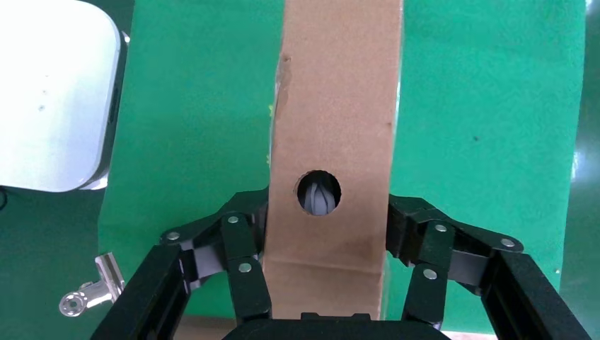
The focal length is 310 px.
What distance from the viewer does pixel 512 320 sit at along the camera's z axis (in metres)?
0.090

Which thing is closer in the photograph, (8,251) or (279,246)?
(279,246)

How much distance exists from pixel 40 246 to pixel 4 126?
0.444ft

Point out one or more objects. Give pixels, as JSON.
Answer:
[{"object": "box", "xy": [333, 127]}]

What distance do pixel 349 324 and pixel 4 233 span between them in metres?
0.444

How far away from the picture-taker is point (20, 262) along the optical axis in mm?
347

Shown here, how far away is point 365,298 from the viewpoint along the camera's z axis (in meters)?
0.125

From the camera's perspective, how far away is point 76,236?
349 millimetres

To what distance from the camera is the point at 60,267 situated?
13.69 inches

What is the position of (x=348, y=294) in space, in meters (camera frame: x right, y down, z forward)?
(0.019, 0.049, 0.125)

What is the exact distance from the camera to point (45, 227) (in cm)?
34.8

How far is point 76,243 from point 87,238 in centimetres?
1.4

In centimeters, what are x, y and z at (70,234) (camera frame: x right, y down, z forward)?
(-26.4, 7.0, 34.8)

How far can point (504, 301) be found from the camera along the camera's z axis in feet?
0.311

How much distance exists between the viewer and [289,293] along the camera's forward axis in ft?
0.414

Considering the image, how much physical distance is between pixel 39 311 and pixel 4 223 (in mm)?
107
